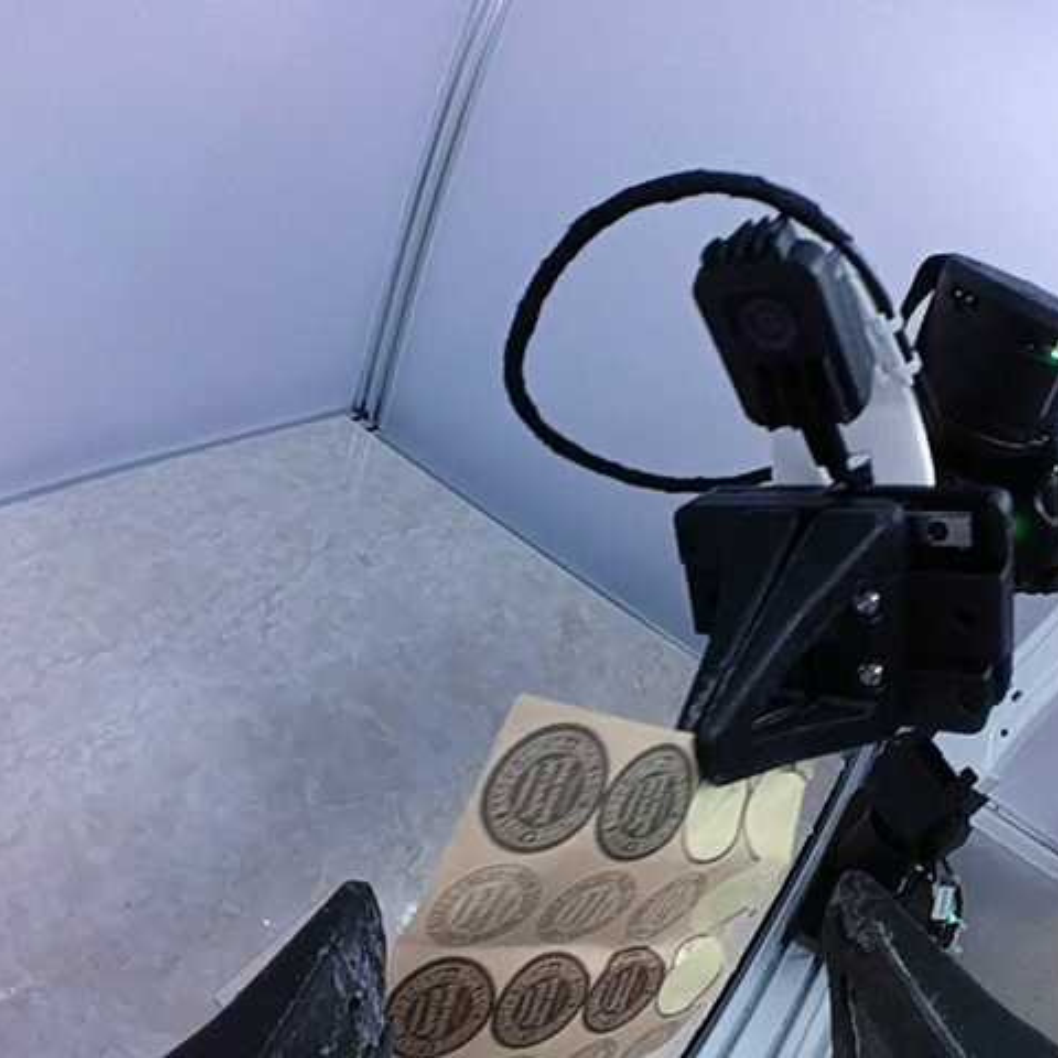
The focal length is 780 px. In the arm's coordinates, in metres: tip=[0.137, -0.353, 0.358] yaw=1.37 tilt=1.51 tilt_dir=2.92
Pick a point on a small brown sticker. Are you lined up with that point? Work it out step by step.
Small brown sticker: pixel (596, 902)
Where the gripper would land, going straight down: below the image
Gap right in the image ~ 0.018 m
Gap up in the image ~ 0.037 m
Image right, in the arm's axes = (cos(yaw), sin(yaw)) = (cos(1.37), sin(1.37)) = (0.199, 0.980)
Image up, in the arm's axes = (-sin(yaw), cos(yaw)) = (-0.980, 0.199)
Move = gap right * image right + gap up * image up = 0.018 * (0.199, 0.980) + 0.037 * (-0.980, 0.199) = (-0.033, 0.025) m
New position = tip + move = (0.137, -0.353) + (-0.033, 0.025) = (0.104, -0.328) m
Length of the move = sqrt((-0.033)**2 + 0.025**2) = 0.041 m
Lined up (within 0.02 m)? 0.041 >= 0.02, so no
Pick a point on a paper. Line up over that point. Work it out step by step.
Paper: pixel (560, 942)
Where the gripper would land, going straight down: below the image
Gap right in the image ~ 0.013 m
Gap up in the image ~ 0.031 m
Image right, in the arm's axes = (cos(yaw), sin(yaw)) = (cos(1.37), sin(1.37)) = (0.199, 0.980)
Image up, in the arm's axes = (-sin(yaw), cos(yaw)) = (-0.980, 0.199)
Move = gap right * image right + gap up * image up = 0.013 * (0.199, 0.980) + 0.031 * (-0.980, 0.199) = (-0.028, 0.019) m
New position = tip + move = (0.137, -0.353) + (-0.028, 0.019) = (0.109, -0.334) m
Length of the move = sqrt((-0.028)**2 + 0.019**2) = 0.034 m
Lined up to begin with (within 0.02 m)? 0.034 >= 0.02, so no
